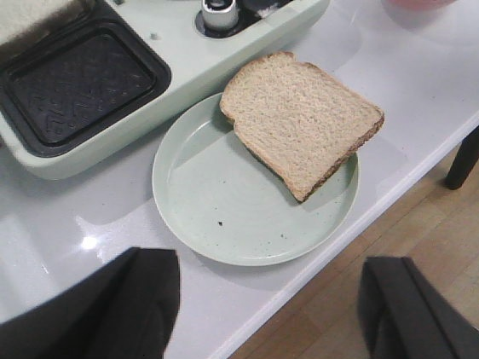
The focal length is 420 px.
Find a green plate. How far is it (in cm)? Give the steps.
Location: (220, 200)
Endpoints: (157, 150), (334, 229)
Size in pixels = √((334 − 157)² + (229 − 150)²) = 194 px
Real size ≈ 17.5 cm
Depth = focal length × real size ÷ size in pixels = 420 × 17.5 ÷ 194 = 37.9 cm
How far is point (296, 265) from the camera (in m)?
0.353
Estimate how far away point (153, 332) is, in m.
0.089
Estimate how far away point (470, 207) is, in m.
1.202
